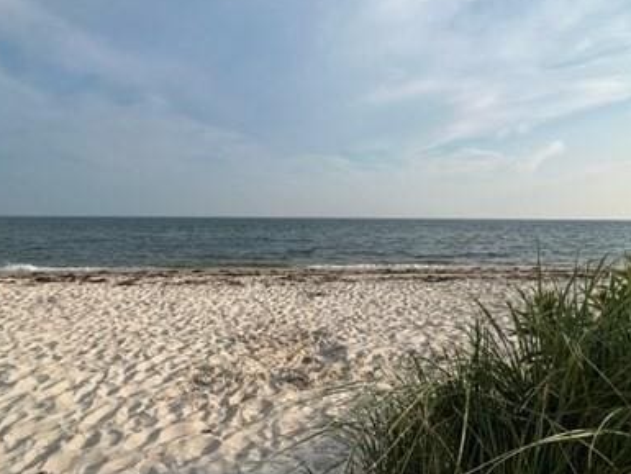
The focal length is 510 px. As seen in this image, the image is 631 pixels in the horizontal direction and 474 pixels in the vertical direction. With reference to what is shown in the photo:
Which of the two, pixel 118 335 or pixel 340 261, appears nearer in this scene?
pixel 118 335

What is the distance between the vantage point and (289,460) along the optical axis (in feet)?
11.9

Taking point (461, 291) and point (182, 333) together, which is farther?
point (461, 291)

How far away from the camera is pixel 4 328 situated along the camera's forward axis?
312 inches

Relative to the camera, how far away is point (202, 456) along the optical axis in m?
3.73

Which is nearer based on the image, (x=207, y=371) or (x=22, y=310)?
(x=207, y=371)

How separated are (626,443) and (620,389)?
0.61 feet

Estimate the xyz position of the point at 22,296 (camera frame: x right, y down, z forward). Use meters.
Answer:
(-6.53, 1.33, 11.41)

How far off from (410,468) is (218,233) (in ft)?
165

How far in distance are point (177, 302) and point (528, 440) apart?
9.73 metres

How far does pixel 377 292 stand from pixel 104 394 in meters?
8.22

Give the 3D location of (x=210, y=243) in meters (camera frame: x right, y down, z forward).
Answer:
(-7.58, 0.51, 36.73)

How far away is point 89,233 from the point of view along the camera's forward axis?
49.8 meters

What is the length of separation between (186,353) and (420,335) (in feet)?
11.1

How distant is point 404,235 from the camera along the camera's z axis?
52.3 metres

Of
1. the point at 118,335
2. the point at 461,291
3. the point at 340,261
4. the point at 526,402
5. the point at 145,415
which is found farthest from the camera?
the point at 340,261

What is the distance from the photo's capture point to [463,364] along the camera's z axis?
212 cm

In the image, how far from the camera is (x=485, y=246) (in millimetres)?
35726

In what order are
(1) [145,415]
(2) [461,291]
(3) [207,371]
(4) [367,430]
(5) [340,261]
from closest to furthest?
(4) [367,430] < (1) [145,415] < (3) [207,371] < (2) [461,291] < (5) [340,261]

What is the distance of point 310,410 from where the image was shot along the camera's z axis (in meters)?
4.62

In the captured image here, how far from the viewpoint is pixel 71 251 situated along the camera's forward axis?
30467mm

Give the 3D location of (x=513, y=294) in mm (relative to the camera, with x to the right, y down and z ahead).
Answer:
(4897, 1430, 12450)

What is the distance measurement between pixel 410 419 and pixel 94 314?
8.55m
